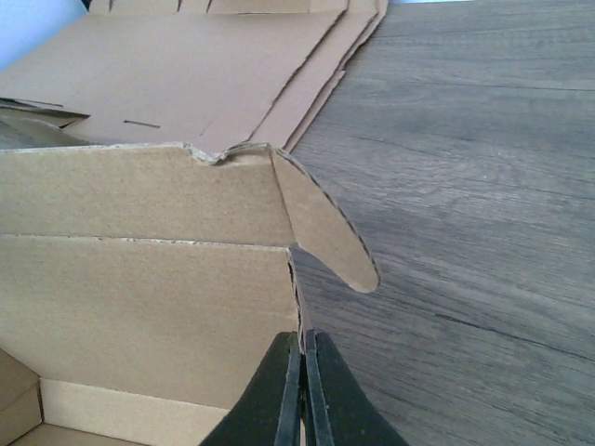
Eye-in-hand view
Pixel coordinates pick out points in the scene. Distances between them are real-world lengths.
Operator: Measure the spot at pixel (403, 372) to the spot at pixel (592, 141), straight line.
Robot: 22.4 cm
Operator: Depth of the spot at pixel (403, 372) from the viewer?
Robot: 20.1 cm
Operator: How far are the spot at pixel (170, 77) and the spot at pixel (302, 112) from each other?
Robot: 21.7 cm
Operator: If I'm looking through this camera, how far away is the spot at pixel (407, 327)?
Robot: 21.5 cm
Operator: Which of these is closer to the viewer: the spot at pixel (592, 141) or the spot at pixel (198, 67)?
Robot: the spot at pixel (592, 141)
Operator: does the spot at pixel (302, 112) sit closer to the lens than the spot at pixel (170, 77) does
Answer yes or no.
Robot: yes
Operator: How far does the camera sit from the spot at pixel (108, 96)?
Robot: 47.1 cm
